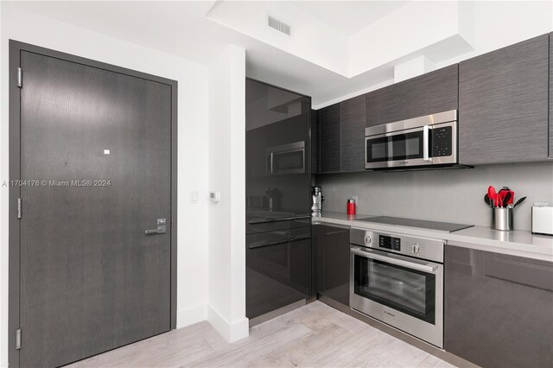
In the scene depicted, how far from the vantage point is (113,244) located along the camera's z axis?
2041 millimetres

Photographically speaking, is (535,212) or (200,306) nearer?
(535,212)

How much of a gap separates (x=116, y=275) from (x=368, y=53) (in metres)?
3.04

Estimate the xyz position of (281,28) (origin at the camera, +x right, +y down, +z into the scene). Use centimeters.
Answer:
(4, -132, 219)

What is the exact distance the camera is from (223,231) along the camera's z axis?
7.45ft

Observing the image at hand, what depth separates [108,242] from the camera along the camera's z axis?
6.63 feet

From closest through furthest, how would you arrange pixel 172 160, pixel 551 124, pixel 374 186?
pixel 551 124
pixel 172 160
pixel 374 186

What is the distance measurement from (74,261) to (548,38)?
3447 mm

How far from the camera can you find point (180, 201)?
237cm

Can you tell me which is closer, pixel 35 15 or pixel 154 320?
pixel 35 15

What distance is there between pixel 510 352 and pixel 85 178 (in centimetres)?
304

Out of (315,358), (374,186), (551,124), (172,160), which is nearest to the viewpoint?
(551,124)

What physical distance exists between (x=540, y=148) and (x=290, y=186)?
5.90ft

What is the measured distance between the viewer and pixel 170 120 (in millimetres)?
2316

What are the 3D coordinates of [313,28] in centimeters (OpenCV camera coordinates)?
(34, -146, 241)

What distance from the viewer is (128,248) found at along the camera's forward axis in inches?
83.0

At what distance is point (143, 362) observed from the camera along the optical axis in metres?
1.89

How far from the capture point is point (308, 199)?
2771 millimetres

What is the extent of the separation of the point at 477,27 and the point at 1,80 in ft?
11.6

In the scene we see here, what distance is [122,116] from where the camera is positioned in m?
2.08

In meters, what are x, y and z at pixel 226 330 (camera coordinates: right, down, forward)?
(-0.42, 1.23, 2.17)

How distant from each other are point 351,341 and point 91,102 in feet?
9.17

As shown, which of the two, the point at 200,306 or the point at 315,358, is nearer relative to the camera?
the point at 315,358
